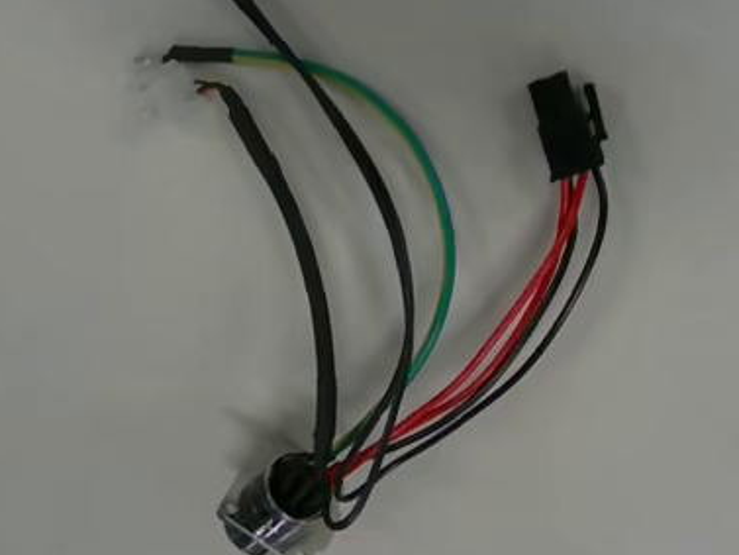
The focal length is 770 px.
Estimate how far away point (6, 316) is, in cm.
23.8
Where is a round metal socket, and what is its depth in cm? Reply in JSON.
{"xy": [275, 524], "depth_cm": 22.0}
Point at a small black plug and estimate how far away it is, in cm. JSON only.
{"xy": [567, 128], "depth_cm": 18.3}
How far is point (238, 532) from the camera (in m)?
0.23
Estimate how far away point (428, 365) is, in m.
0.22
